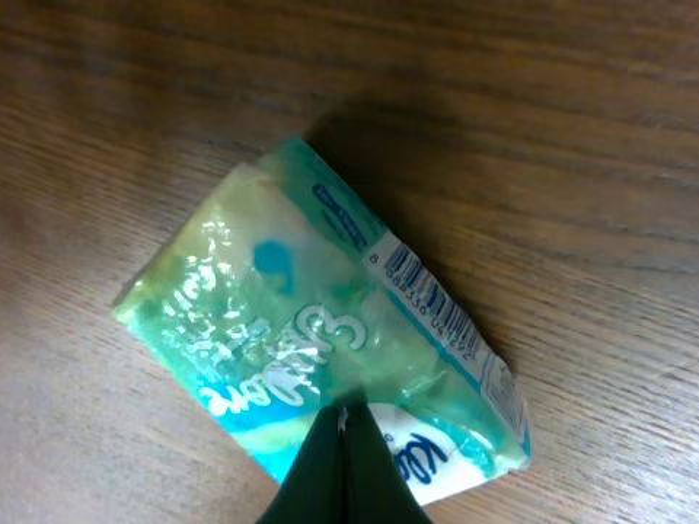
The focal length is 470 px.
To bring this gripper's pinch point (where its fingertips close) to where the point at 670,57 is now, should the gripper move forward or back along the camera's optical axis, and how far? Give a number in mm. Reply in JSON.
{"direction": "back", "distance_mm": 20}

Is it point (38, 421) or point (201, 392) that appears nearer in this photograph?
point (201, 392)

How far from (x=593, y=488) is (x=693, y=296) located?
0.166 feet

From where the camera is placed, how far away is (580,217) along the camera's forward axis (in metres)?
0.088

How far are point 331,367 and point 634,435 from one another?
0.067m

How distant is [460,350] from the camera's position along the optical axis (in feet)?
0.303

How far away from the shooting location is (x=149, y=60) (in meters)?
0.106

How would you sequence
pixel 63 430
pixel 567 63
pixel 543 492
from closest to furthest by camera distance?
pixel 567 63, pixel 543 492, pixel 63 430

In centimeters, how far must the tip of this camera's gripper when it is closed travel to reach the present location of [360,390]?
1.2

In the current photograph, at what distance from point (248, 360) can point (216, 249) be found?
0.074 feet

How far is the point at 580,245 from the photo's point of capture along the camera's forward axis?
0.295 ft

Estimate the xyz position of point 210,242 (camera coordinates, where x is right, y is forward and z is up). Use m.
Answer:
(-0.026, 0.088, 0.004)

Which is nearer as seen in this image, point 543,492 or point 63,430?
point 543,492

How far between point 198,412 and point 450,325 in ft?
0.291

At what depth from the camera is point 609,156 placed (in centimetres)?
8.3

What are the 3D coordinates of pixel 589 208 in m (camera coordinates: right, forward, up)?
(0.044, 0.087, 0.010)

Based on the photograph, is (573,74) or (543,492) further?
(543,492)

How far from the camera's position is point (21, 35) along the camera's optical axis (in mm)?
116

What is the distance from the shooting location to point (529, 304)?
0.097 m

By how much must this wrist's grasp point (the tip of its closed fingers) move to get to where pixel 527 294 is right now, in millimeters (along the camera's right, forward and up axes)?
(38, 1, 27)

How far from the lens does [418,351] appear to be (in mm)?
86

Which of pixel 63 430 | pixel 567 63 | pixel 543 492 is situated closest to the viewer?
pixel 567 63

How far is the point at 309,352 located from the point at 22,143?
104mm

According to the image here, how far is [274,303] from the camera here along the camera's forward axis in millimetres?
86

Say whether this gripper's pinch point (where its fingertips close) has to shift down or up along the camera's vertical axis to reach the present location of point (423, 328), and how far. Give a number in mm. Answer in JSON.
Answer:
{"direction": "up", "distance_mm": 22}

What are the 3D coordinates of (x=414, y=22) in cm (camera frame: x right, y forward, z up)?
(1.2, 8.6, 4.4)

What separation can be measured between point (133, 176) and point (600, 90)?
10.6 centimetres
